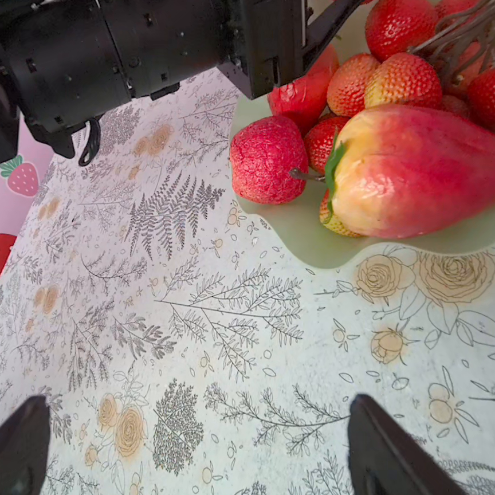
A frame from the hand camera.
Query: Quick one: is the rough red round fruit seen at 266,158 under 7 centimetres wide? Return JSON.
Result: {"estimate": true}
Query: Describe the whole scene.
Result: A pale green plate with a wavy edge holds strawberry-like fruits, a rough red round fruit and a large red-yellow fruit, at the upper right. A black robotic arm extends over it from the upper left, and two dark gripper tips show at the bottom. The surface below is white with printed grey leaves and beige flowers, and something pink with a strawberry picture is at the left edge.
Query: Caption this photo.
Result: Red fruits on a wavy-edged plate
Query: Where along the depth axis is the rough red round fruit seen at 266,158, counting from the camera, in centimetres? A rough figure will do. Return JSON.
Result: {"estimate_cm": 23}
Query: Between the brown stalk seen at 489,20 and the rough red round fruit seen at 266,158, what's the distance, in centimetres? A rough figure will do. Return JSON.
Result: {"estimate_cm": 13}
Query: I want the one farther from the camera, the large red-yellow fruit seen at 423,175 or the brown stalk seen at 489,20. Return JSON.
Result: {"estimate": "brown stalk"}
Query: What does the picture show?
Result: A black robotic arm reaches over a pale green wavy-edged plate of red fruits on a floral-patterned surface.
